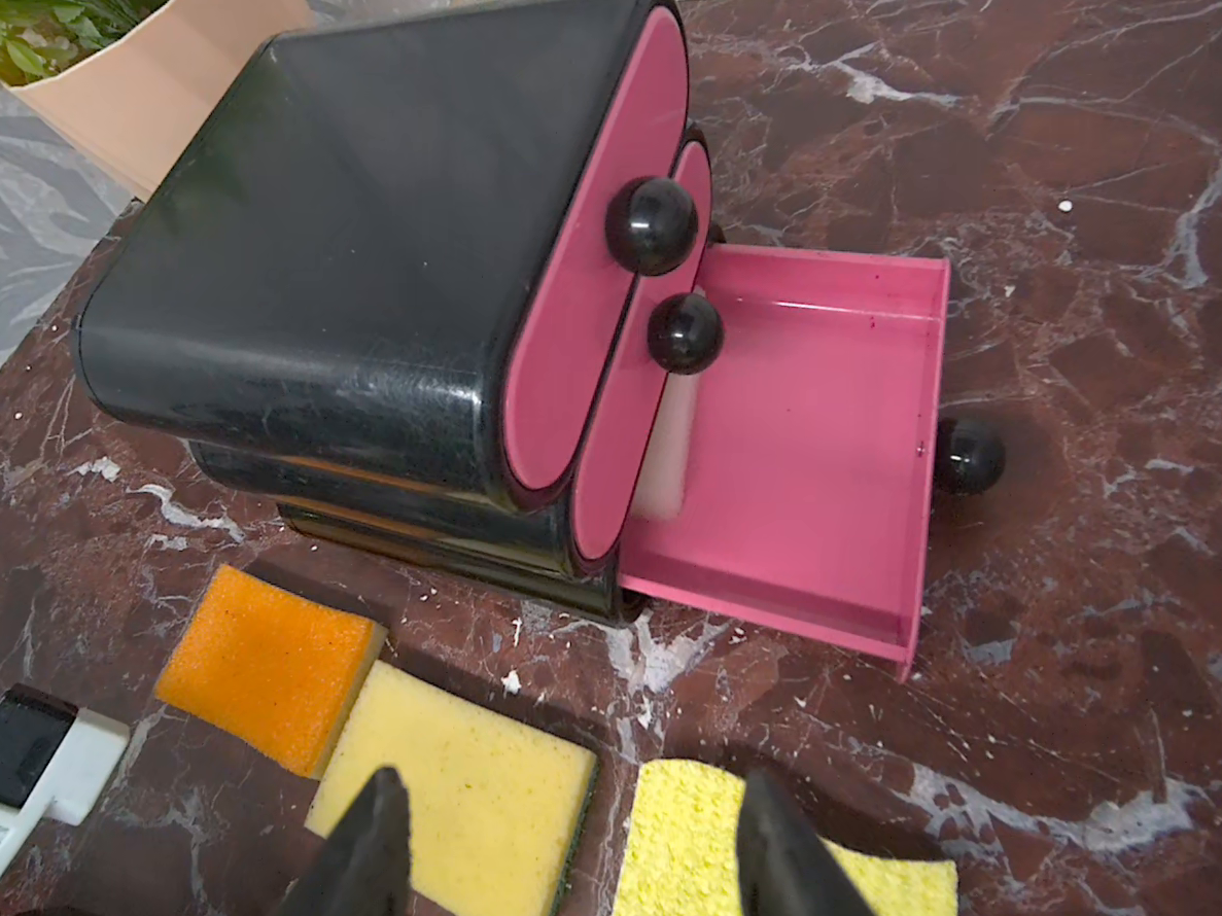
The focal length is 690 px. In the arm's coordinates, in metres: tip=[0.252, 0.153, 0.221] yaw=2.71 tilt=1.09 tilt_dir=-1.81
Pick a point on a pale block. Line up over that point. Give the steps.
Pale block: pixel (666, 455)
Where the gripper would land: (764, 868)
Offset right in the image ~ -0.016 m
Offset up in the image ~ 0.147 m
Image right, in the arm's axes = (cos(yaw), sin(yaw)) = (cos(2.71), sin(2.71)) = (-0.908, 0.418)
Image up, in the arm's axes = (-sin(yaw), cos(yaw)) = (-0.418, -0.908)
Move = offset right * image right + offset up * image up = -0.016 * (-0.908, 0.418) + 0.147 * (-0.418, -0.908) = (-0.047, -0.140) m
New position = tip + move = (0.252, 0.153) + (-0.047, -0.140) = (0.205, 0.013) m
Length of the move = sqrt((-0.047)**2 + (-0.140)**2) = 0.148 m
Lined up to begin with (within 0.02 m)? 0.148 >= 0.02, so no
